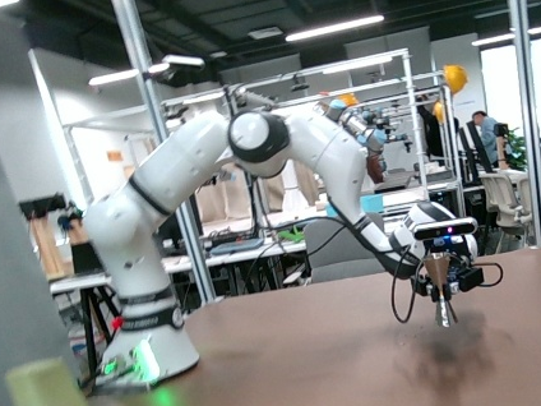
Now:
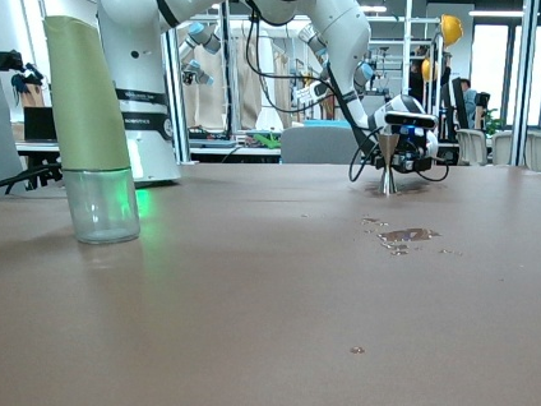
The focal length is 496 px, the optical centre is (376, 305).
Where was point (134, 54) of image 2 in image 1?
[128, 265]
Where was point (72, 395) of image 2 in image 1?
out of view
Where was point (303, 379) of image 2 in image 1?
out of view
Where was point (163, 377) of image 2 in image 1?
out of view
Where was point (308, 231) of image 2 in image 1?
out of view
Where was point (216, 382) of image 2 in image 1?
out of view
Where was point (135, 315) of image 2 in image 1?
out of view
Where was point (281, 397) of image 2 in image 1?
out of view
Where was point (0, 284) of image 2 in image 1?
out of view
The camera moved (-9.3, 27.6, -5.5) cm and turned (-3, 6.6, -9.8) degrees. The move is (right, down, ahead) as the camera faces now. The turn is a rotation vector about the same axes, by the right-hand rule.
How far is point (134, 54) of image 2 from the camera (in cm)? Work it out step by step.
In image 1: (128, 265)
Lens distortion: small
Without the rotation = (128, 265) rotated by (3, -6.6, 9.8) degrees = (64, 185)
Disparity in y = 185 − 54 = 131 px
Pixels from centre = 185 − 305 = -120 px
Depth = (focal length × move down − pixels from centre × move ahead) ÷ disparity = (496 × 27.6 − (-120) × (-5.5)) ÷ 131 = (13689.6 − 660) ÷ 131 = 13029.6 ÷ 131 = 99.5 cm
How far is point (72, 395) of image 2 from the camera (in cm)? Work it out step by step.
In image 1: out of view, so can't triangulate
Estimated depth ≈ 26.4 cm
